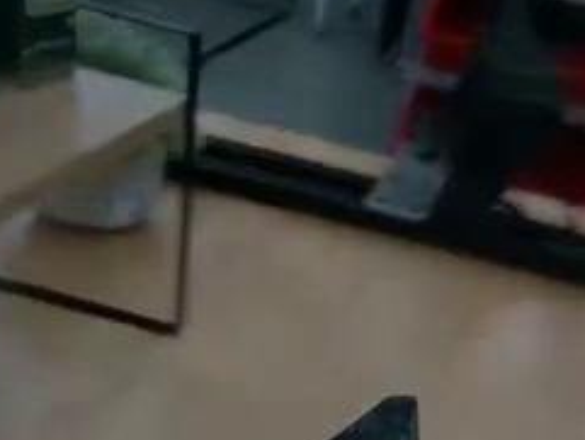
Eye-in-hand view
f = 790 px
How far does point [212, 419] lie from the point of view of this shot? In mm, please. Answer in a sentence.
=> From the viewpoint of this photo, point [212, 419] is 432 millimeters away.
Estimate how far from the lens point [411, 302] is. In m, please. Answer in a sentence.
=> From the lens, point [411, 302] is about 0.567 meters away.
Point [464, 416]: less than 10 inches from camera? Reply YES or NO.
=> NO.
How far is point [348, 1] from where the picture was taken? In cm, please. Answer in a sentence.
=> Looking through the camera, point [348, 1] is about 519.1 centimeters away.
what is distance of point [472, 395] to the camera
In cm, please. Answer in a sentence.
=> The estimated depth of point [472, 395] from the camera is 47.1 centimeters.
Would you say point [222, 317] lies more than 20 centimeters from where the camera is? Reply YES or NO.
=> YES.
